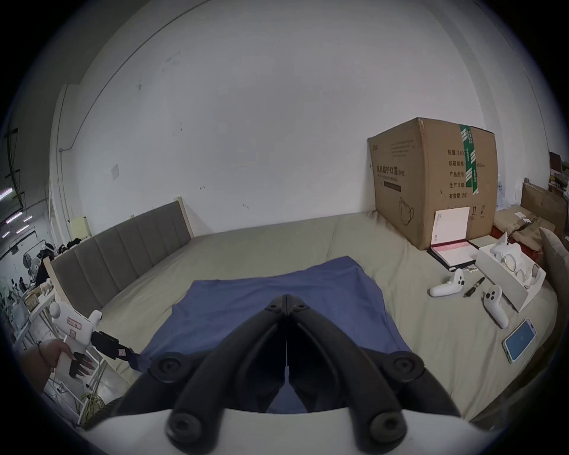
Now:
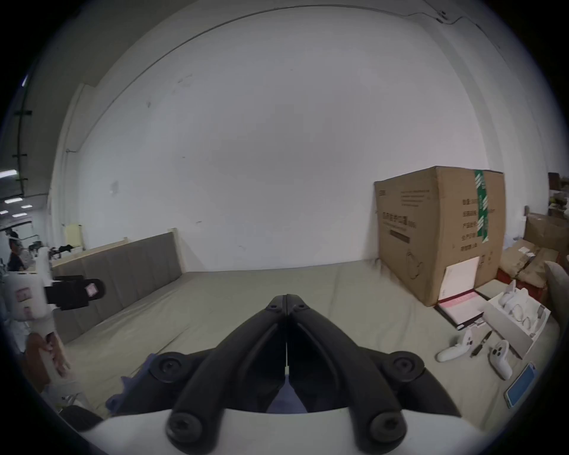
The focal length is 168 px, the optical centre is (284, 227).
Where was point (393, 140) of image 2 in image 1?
[385, 99]
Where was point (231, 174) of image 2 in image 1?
[229, 139]
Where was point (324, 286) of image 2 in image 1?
[323, 233]
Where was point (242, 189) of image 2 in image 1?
[241, 151]
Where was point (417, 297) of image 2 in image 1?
[410, 242]
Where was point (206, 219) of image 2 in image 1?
[209, 183]
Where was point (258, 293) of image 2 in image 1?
[263, 244]
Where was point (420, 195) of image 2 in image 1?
[407, 145]
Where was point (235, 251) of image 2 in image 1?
[239, 211]
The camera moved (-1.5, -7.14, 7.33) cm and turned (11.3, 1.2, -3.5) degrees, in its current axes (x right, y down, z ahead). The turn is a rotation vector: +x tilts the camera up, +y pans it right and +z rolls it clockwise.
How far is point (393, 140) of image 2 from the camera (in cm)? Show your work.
Same point in image 1: (385, 99)
Lens distortion: too large to triangulate
Depth by eye ~ 88.0 cm
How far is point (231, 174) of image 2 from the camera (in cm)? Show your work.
Same point in image 1: (229, 139)
Lens distortion: too large to triangulate
Depth by eye ~ 108.3 cm
